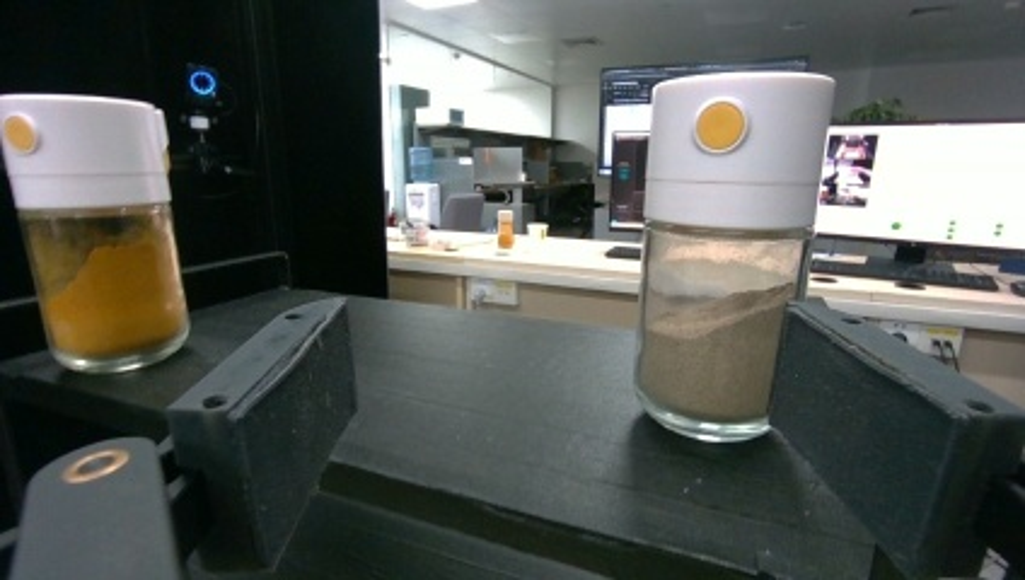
<question>Where would the yellow button seen at (721, 129) land, top or bottom, once the image is given a quarter-turn counterclockwise?</question>
<answer>top</answer>
<question>If someone blew on the white cap seen at (83, 141) from the side facing the middle of the photo, which way would it drift in the image, left or right?</question>
<answer>left</answer>
<question>Would the yellow button seen at (721, 129) be cut away before the middle if you cropped the photo bit by bit from its right side?</question>
<answer>yes</answer>
